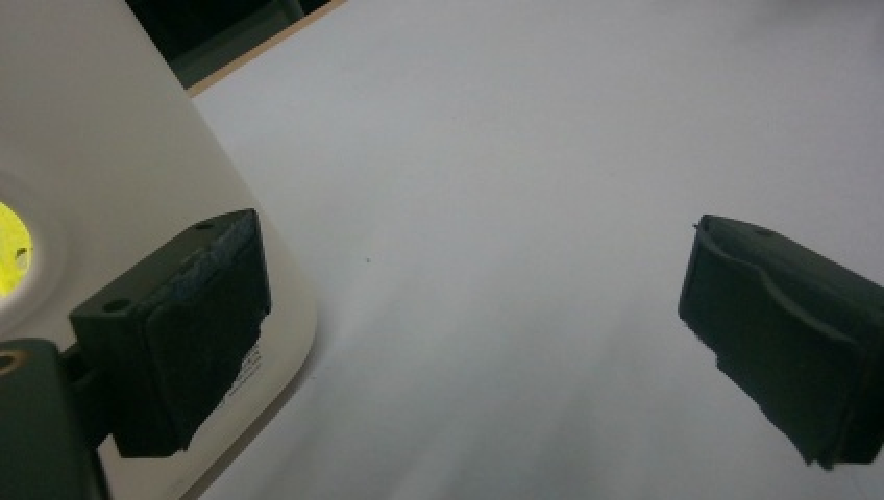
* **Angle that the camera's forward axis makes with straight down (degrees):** 45
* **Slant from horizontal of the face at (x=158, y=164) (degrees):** 90
